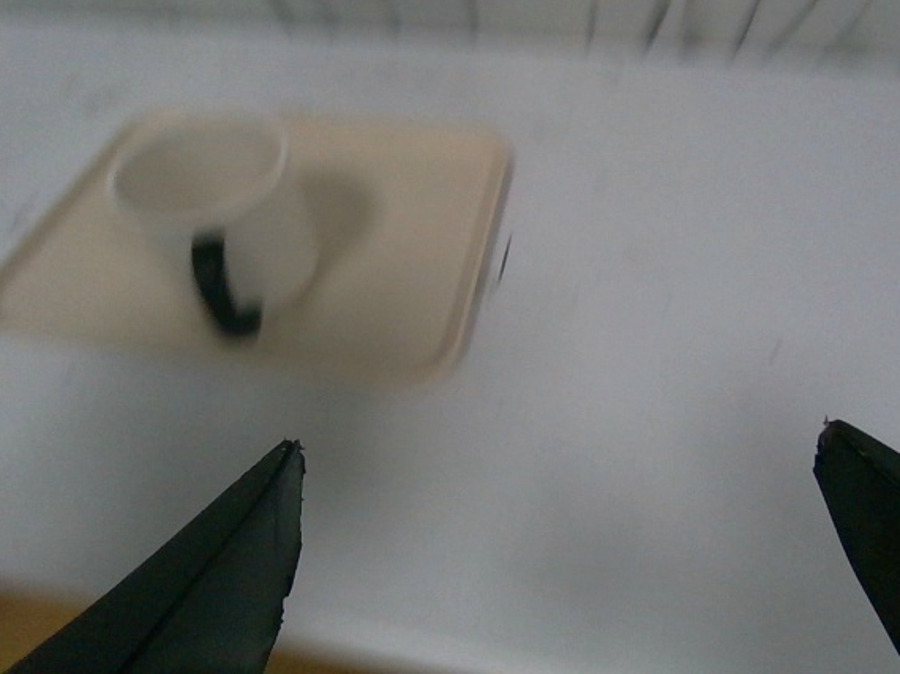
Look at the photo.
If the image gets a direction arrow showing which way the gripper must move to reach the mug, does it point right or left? left
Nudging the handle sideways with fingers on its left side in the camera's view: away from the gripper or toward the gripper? toward the gripper
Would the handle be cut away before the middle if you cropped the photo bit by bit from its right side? no
